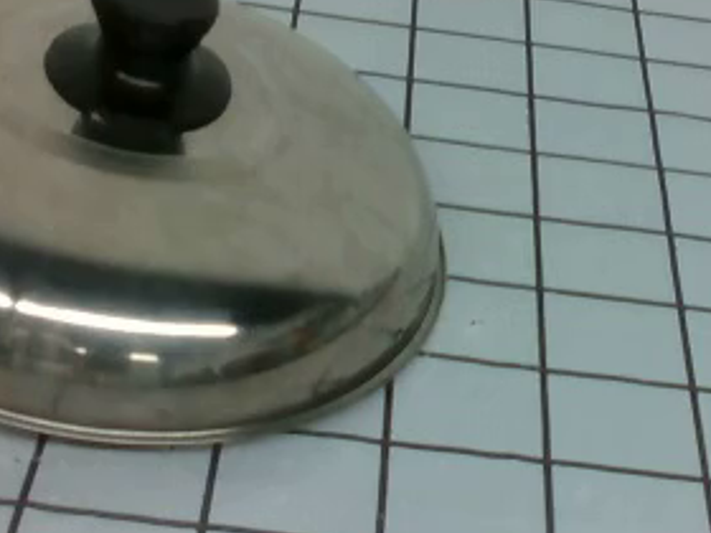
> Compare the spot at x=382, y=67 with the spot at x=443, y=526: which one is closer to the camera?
Of the spot at x=382, y=67 and the spot at x=443, y=526, the one in front from the camera's view is the spot at x=443, y=526.
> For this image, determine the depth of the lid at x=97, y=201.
In this image, the depth of the lid at x=97, y=201 is roughly 43.8 cm.
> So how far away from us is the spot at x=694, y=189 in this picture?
In camera coordinates, the spot at x=694, y=189 has a depth of 58.3 cm.
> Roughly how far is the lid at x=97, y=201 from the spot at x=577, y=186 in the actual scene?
Measured in 3D, the distance from the lid at x=97, y=201 to the spot at x=577, y=186 is 20.7 cm.
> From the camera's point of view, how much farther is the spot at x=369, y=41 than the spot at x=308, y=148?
Along the optical axis, the spot at x=369, y=41 is offset behind the spot at x=308, y=148 by 14.8 cm.
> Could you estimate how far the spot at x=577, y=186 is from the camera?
Relative to the camera, the spot at x=577, y=186 sits at a depth of 57.4 cm.
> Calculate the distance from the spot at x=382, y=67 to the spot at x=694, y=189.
A string stretched from the spot at x=382, y=67 to the spot at x=694, y=189 would measure 13.4 cm.
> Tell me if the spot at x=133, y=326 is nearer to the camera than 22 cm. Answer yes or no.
no
